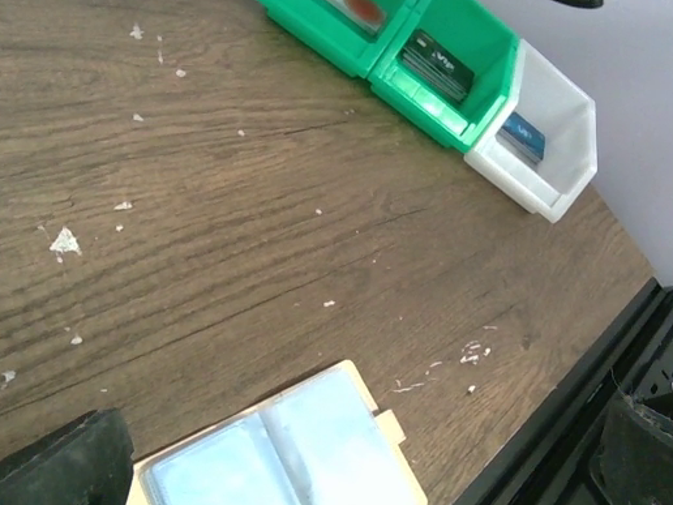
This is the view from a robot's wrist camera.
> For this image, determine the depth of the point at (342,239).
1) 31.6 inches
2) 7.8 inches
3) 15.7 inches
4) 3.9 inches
3
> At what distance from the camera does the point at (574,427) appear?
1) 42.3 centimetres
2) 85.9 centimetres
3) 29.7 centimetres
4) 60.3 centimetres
1
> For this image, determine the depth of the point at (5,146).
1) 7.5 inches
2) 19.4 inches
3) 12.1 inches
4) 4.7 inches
3
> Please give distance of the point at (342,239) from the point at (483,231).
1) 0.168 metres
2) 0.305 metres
1
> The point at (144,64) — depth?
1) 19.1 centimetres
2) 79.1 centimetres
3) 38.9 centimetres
3
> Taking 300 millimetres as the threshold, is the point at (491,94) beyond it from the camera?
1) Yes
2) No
1
